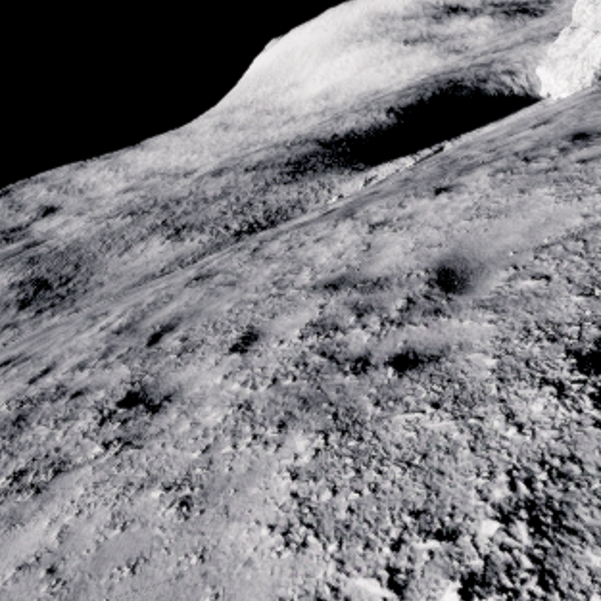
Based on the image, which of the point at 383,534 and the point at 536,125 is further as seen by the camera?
the point at 536,125

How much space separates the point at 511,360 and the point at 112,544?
7.22ft

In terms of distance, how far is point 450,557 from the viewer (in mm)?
1978

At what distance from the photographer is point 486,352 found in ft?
10.7

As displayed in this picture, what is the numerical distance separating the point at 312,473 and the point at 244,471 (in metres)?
0.48

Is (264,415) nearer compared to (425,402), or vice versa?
(425,402)

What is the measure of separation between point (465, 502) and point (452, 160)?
12.8 m

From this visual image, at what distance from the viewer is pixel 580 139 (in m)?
7.41

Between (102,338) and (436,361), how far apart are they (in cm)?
677

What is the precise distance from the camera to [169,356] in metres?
6.44

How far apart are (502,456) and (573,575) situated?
2.33 feet

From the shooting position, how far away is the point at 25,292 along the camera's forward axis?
85.4 metres

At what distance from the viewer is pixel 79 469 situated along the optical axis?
4.43 m

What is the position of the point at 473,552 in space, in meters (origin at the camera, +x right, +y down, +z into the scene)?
(0.58, 0.84, 1.95)

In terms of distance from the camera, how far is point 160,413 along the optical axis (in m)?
4.79

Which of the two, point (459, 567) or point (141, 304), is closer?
point (459, 567)

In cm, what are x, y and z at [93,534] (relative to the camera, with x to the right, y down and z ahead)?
(-104, 123, 338)

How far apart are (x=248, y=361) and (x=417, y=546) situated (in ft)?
10.0

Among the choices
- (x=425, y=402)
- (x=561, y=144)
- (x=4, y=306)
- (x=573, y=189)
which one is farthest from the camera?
(x=4, y=306)

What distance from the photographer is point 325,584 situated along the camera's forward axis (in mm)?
2165

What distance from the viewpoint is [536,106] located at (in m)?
59.9

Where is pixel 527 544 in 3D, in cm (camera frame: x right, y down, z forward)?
(73, 79, 186)

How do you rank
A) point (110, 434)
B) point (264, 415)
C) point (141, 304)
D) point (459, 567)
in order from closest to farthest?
point (459, 567)
point (264, 415)
point (110, 434)
point (141, 304)
